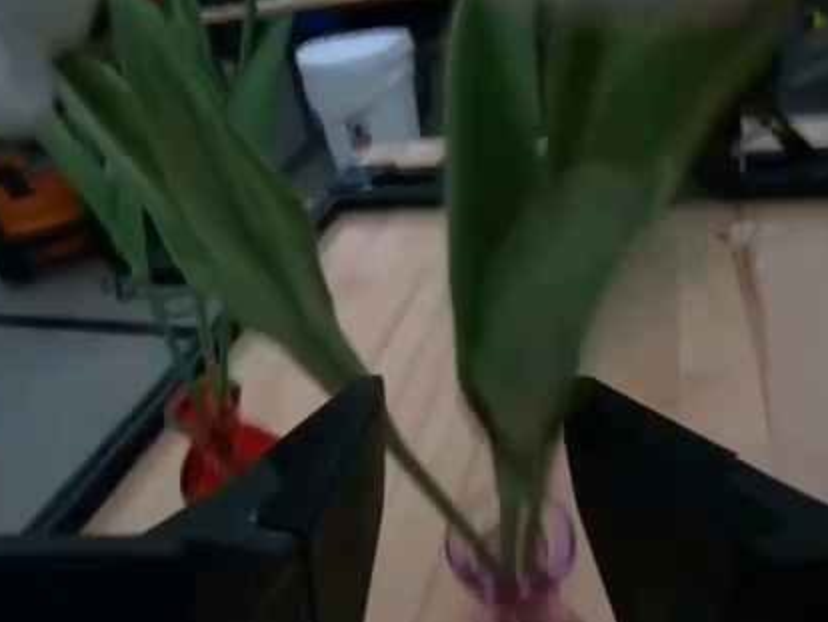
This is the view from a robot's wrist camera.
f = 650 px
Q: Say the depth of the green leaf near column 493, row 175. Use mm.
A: 96 millimeters
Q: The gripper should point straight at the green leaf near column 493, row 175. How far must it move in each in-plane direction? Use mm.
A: 0 millimeters to the right / 40 millimeters up
